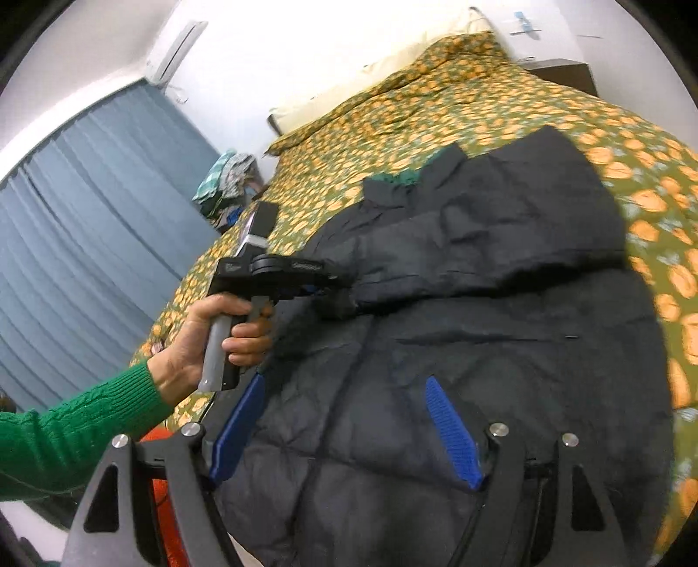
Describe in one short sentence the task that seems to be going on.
Someone seems to be folding a dark jacket on a bed using hand-held grippers.
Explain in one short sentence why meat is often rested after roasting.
Resting lets the juices settle back through the meat so that fewer run out when it is cut.
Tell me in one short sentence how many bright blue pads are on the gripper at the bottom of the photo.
There are two bright blue pads.
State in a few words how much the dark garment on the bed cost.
Can't tell from the photo.
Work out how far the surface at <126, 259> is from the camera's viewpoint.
57.0 inches
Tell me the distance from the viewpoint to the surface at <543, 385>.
5.0 inches
